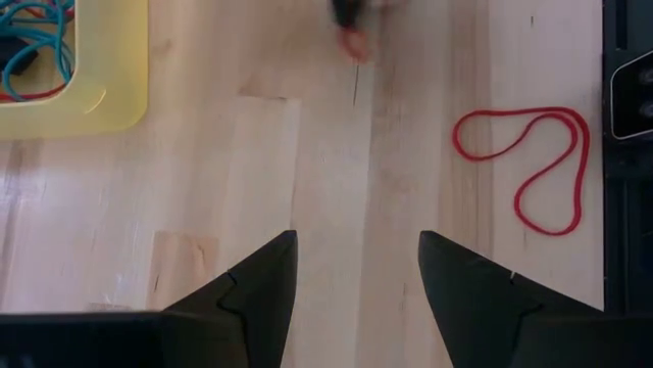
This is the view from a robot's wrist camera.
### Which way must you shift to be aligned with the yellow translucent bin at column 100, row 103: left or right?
I'm going with left.

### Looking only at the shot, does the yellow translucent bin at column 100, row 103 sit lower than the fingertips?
No.

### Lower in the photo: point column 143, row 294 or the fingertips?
In the photo, point column 143, row 294 appears lower than the fingertips.

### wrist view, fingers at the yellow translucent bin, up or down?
Needs to go up.

